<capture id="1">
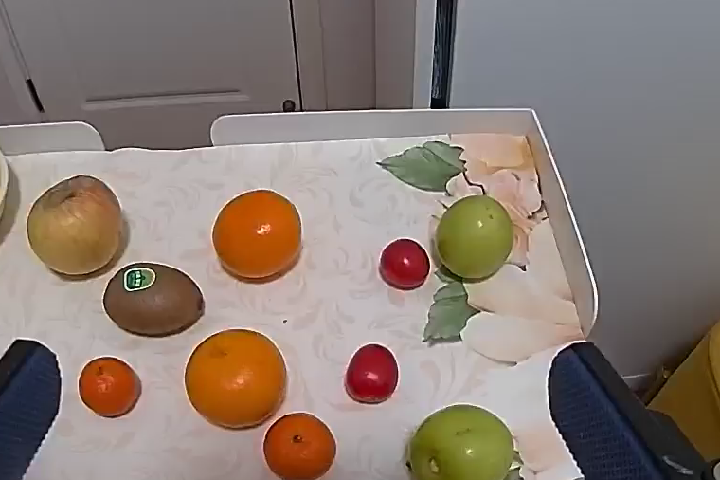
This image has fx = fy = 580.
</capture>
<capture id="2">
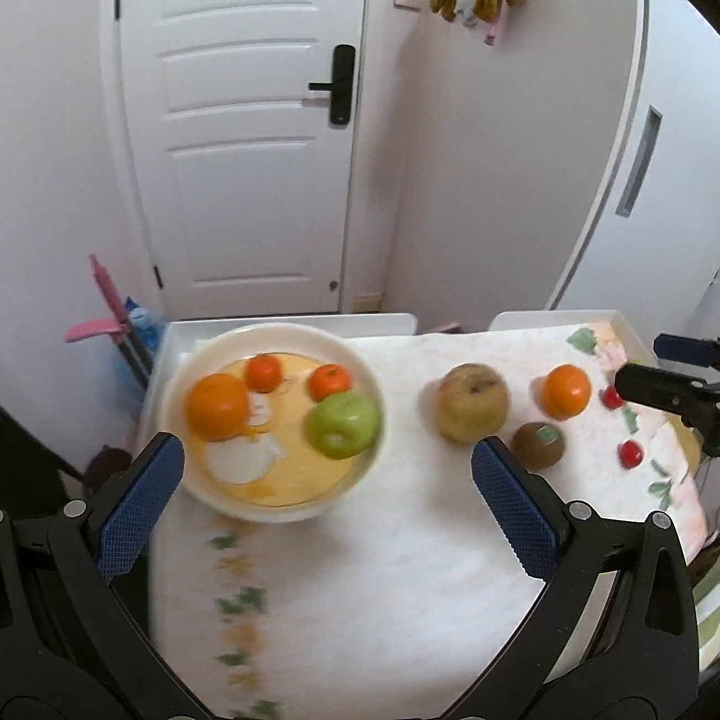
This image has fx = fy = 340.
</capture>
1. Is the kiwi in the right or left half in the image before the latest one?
left
